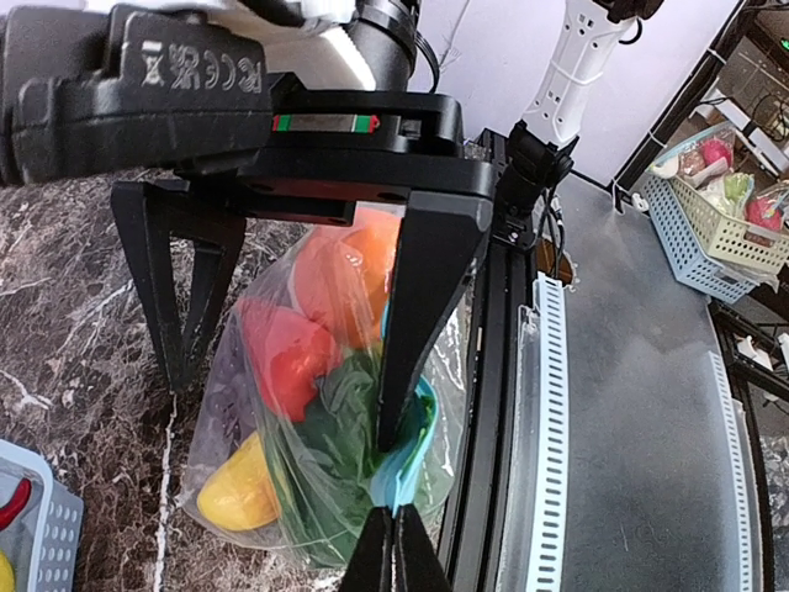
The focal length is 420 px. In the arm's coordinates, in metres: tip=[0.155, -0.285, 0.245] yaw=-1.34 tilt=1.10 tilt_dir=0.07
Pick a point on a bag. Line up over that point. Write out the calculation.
Bag: at (289, 474)
Spot straight below the gripper: (299, 557)
Offset right in the picture ~ -0.021 m
Offset up in the picture ~ 0.033 m
Picture right, in the arm's axes = (cos(yaw), sin(yaw)) = (cos(-1.34), sin(-1.34)) = (0.229, -0.973)
Picture up, in the arm's axes = (-sin(yaw), cos(yaw)) = (0.973, 0.229)
Move = offset right * picture right + offset up * picture up = -0.021 * (0.229, -0.973) + 0.033 * (0.973, 0.229) = (0.027, 0.028) m
New position = tip + move = (0.155, -0.285) + (0.027, 0.028) = (0.182, -0.257) m
Distance to move = sqrt(0.027**2 + 0.028**2) = 0.039 m
Lined up to begin with (within 0.02 m)? 0.039 >= 0.02, so no
